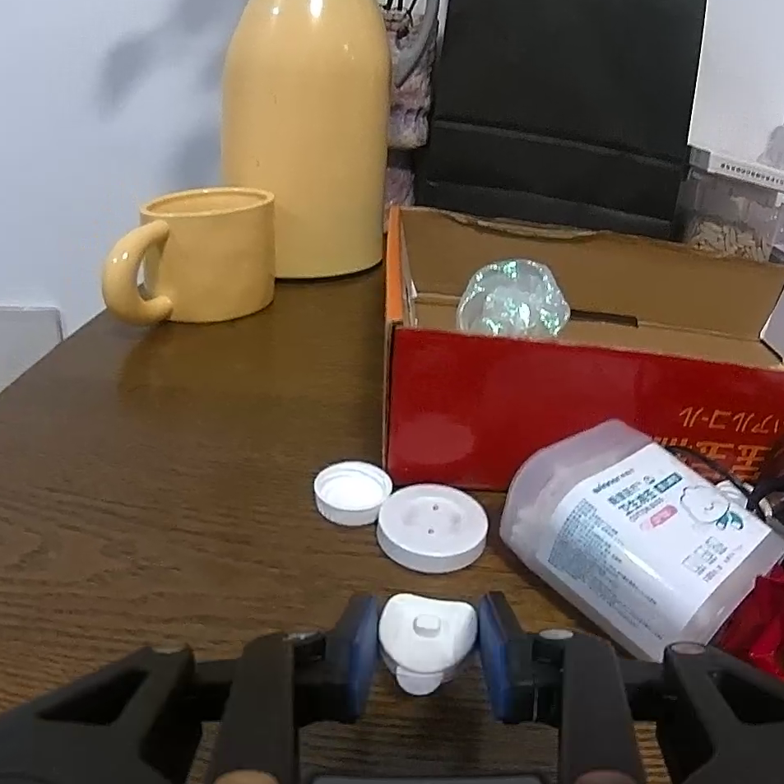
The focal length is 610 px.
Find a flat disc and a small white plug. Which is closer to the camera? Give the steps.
Flat disc: pixel (432, 538), depth ≈ 21.4 cm
Small white plug: pixel (425, 639), depth ≈ 13.2 cm
Comparison: 13.2 < 21.4
Closer to the camera: small white plug
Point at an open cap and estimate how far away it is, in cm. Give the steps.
Position in the image: (351, 493)
Edge pixels: (313, 494), (390, 494)
Size in the image = 390 - 313 = 77 px
Actual size ≈ 2.9 cm
Distance = focal length × actual size / size in the image = 610 × 2.9 / 77 = 23.0 cm
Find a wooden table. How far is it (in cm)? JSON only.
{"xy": [99, 512], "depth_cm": 22.2}
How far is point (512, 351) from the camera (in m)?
0.21
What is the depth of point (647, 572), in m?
0.17
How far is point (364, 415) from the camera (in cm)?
29.7
